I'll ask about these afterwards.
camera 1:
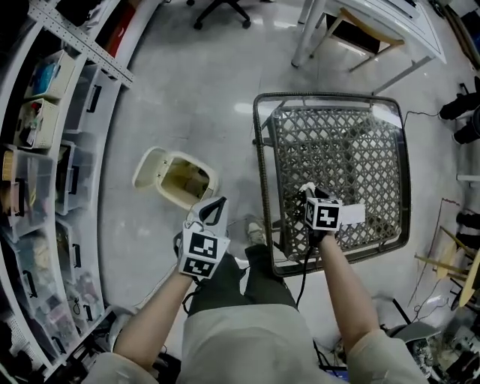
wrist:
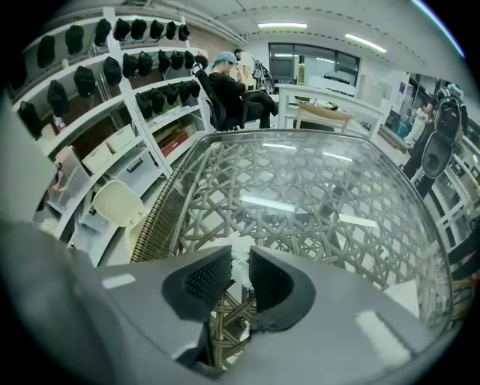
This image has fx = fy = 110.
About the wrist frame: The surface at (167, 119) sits 100.4 cm from the camera.
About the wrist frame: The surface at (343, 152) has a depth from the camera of 22.8 cm.
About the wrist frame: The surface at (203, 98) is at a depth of 138.1 cm.
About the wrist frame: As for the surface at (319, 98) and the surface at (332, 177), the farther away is the surface at (319, 98).
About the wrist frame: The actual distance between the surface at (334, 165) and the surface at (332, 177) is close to 4.5 cm.
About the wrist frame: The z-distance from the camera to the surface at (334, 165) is 20.3 cm.
